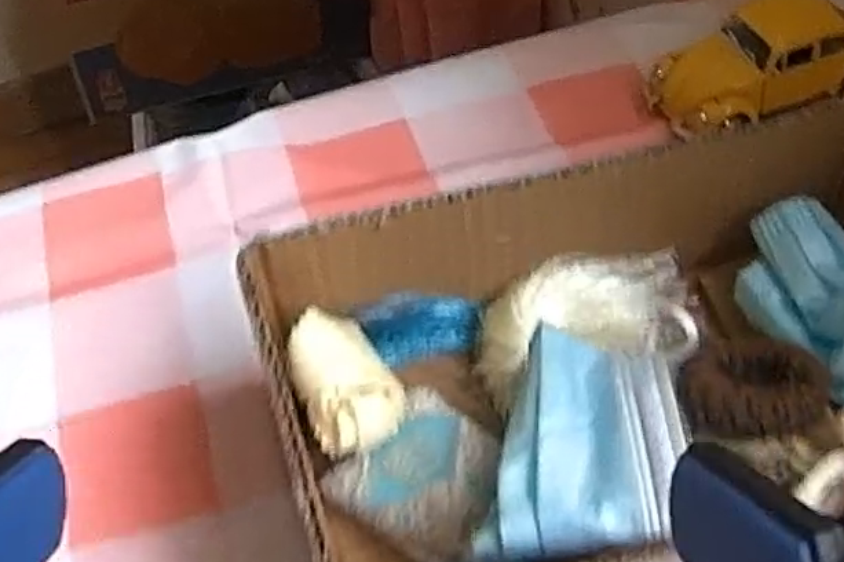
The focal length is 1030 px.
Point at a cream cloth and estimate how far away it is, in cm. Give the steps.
Position in the image: (346, 380)
Edges: (318, 308), (371, 445)
Apparent span = √((371 − 318)² + (445 − 308)²) = 147 px
True span ≈ 4.7 cm
Distance = focal length × true span / apparent span = 1030 × 4.7 / 147 = 32.9 cm
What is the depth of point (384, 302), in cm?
34.8
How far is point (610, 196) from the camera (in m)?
0.343
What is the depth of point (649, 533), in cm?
24.2
